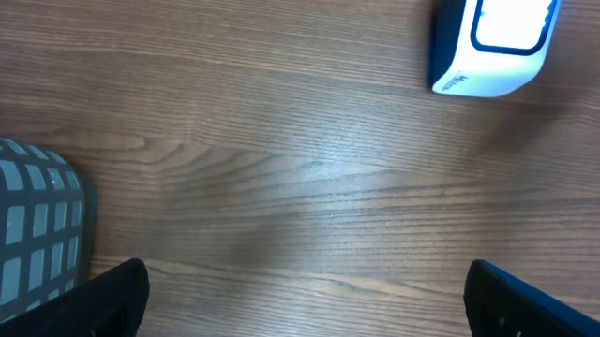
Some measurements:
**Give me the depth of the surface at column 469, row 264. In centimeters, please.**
~33.8 cm

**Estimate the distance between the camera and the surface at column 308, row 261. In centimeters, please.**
~32.5 cm

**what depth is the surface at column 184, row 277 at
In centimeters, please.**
~31.4 cm

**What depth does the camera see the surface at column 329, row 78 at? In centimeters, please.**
~33.5 cm

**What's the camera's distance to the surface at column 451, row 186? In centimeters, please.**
~34.1 cm

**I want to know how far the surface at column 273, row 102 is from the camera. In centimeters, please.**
~32.9 cm

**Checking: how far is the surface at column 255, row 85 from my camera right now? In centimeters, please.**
~32.9 cm

